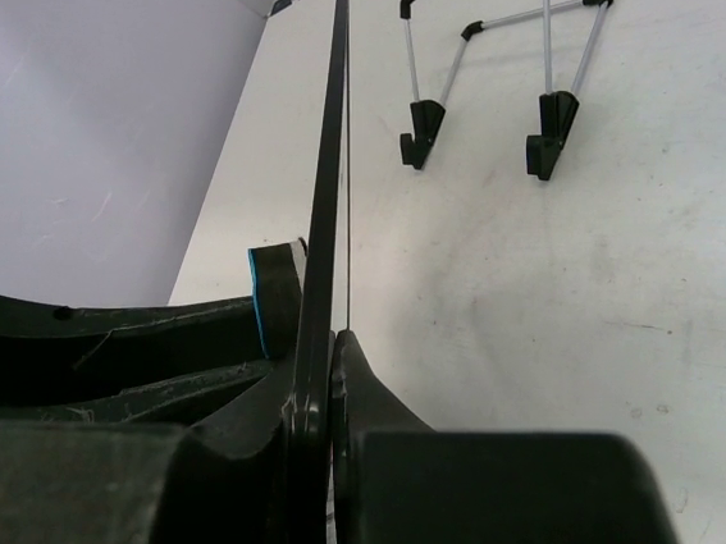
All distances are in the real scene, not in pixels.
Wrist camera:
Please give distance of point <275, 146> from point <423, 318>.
43.7 centimetres
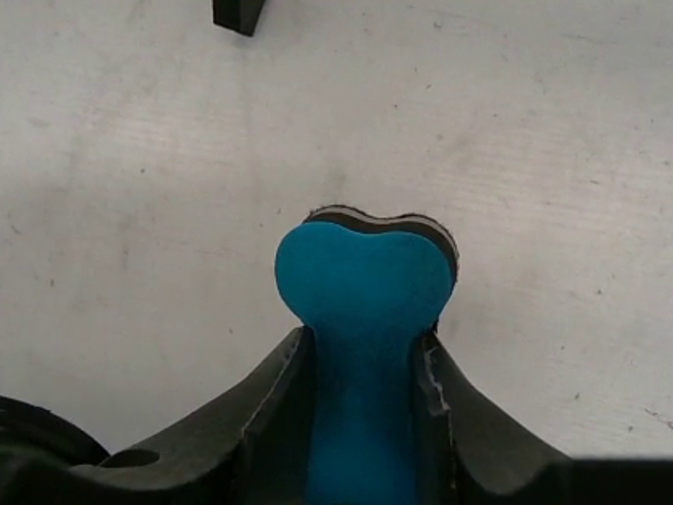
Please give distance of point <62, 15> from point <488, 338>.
25.6 centimetres
